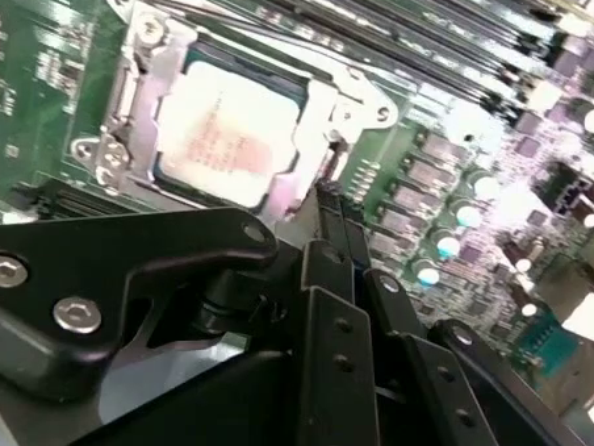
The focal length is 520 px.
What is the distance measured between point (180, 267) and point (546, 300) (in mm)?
165

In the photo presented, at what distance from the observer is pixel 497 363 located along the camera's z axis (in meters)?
0.112

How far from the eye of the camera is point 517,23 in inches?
6.61

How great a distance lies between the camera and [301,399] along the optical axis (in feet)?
0.229

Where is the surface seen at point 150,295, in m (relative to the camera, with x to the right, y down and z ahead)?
(-0.026, 0.013, 0.091)

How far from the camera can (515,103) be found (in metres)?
0.169

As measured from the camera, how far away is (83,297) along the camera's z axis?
0.240 feet

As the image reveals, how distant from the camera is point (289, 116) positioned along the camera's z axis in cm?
17.9

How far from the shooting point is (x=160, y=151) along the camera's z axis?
185 mm

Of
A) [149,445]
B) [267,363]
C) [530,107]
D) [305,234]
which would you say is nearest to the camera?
[149,445]

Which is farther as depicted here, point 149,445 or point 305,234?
point 305,234

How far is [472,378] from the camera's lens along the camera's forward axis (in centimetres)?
10.6

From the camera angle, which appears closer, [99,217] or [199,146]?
[99,217]

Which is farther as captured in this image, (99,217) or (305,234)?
(305,234)

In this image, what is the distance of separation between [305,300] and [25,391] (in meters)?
0.048

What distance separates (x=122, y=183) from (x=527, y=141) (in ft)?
0.483

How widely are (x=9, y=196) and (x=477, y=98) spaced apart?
166 millimetres

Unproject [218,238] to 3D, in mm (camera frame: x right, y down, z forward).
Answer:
(-15, 3, 103)

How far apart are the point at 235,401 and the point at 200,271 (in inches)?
1.23

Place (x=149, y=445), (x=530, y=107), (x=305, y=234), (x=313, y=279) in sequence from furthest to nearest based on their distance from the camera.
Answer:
(x=530, y=107), (x=305, y=234), (x=313, y=279), (x=149, y=445)

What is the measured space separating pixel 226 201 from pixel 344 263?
84 mm

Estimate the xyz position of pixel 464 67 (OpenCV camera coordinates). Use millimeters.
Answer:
(55, -51, 175)

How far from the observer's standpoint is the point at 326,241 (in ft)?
0.437
